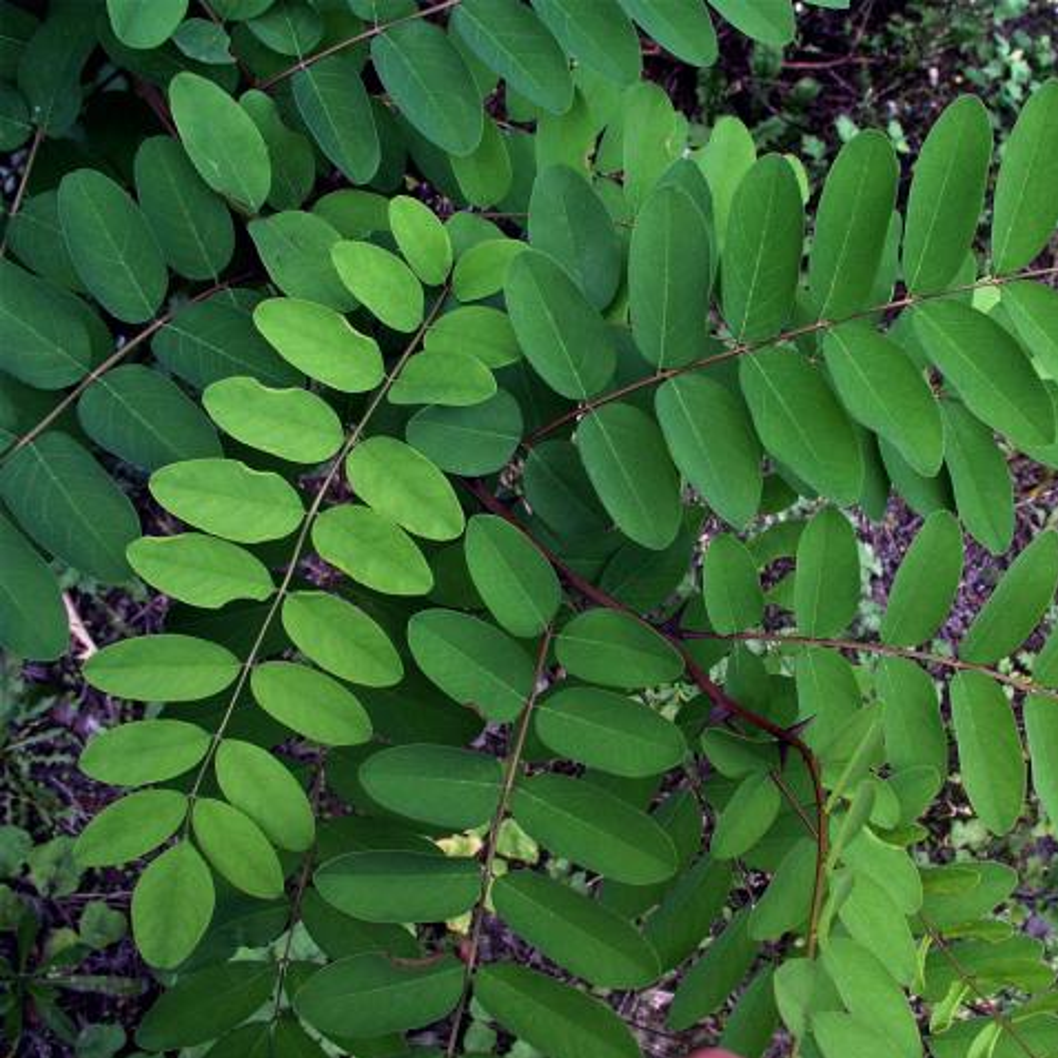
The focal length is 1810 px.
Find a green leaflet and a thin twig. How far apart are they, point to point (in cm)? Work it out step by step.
Green leaflet: at (945, 196), depth: about 39.8 cm
Thin twig: at (792, 336), depth: about 40.3 cm
Offset in the image plane: about 4.5 cm
Depth offset = 40.3 - 39.8 = 0.5 cm
Straight-line distance = sqrt(offset in the image plane^2 + depth offset^2) = sqrt(4.5^2 + 0.5^2) = 4.5 cm
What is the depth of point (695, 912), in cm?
43.7
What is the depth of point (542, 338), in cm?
40.3
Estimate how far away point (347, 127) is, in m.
0.442
